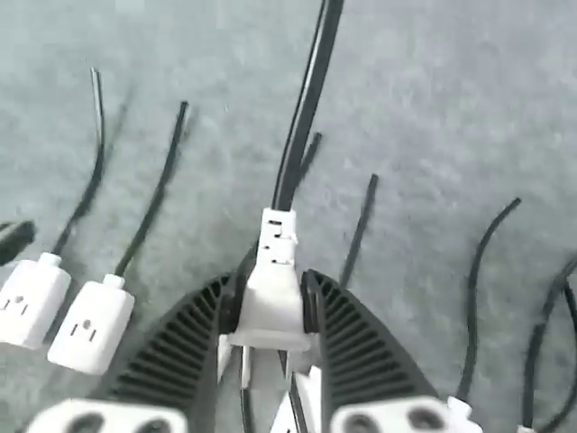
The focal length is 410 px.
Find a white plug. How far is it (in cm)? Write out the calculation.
Location: (88, 336)
Endpoints: (69, 311), (120, 336)
Size in the image = √((120 - 69)² + (336 - 311)²) = 57 px
Actual size ≈ 3.4 cm
Depth = focal length · actual size / size in the image = 410 · 3.4 / 57 = 24.5 cm
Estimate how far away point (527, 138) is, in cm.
29.1
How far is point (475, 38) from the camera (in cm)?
32.3
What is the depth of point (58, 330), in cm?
25.7
